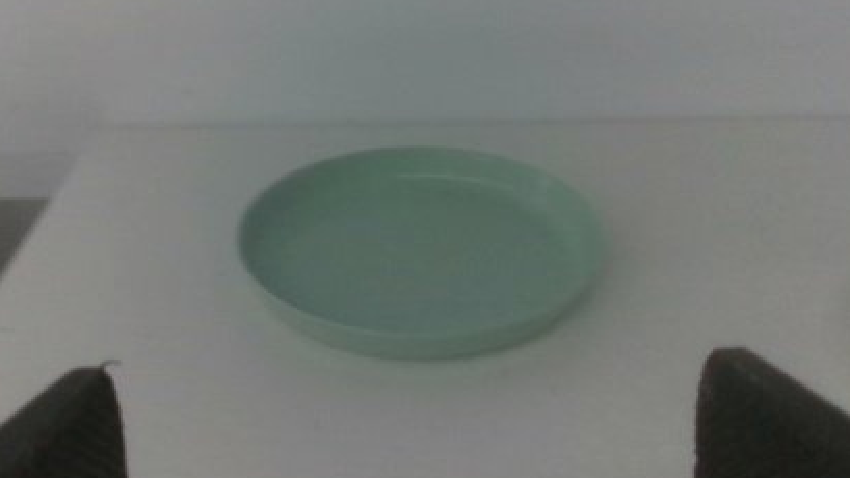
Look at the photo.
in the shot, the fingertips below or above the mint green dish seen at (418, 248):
below
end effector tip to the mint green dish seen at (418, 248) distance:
0.369 m
